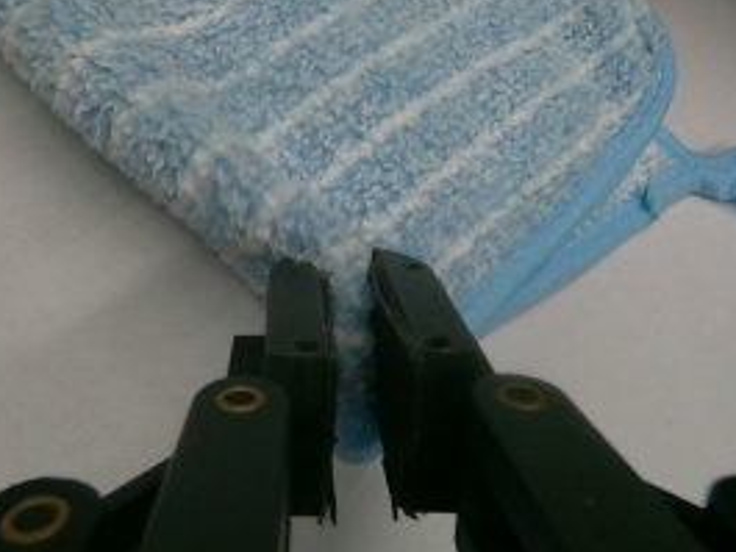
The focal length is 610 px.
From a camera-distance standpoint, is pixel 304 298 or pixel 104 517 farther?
pixel 304 298

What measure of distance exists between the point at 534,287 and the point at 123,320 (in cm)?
8.8

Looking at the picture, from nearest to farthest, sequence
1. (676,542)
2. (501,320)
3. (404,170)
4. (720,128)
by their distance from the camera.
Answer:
1. (676,542)
2. (404,170)
3. (501,320)
4. (720,128)

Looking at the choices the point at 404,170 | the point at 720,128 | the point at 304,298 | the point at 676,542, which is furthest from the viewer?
the point at 720,128

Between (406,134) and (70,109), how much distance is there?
0.183 ft

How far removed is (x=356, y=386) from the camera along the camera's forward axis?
0.088 metres

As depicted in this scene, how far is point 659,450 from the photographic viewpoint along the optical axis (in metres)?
0.141

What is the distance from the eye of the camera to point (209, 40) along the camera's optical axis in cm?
9.9

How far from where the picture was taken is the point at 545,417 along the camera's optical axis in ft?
0.220

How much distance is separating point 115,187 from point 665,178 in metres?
0.137

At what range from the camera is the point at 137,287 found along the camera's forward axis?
0.367ft

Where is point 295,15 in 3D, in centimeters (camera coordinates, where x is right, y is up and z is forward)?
(-1.3, 4.7, 10.8)

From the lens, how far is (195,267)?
0.383 ft

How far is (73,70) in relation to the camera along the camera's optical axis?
8.8 cm

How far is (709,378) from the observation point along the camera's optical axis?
153 millimetres

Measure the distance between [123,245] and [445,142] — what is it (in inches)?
2.53

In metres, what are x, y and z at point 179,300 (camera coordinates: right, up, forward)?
(-0.037, -0.005, 0.114)

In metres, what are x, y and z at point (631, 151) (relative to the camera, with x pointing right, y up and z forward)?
(0.056, 0.027, 0.138)

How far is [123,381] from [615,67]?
0.127 meters

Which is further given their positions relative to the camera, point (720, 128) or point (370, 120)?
point (720, 128)

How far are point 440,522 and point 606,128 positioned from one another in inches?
3.45

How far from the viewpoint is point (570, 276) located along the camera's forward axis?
148mm
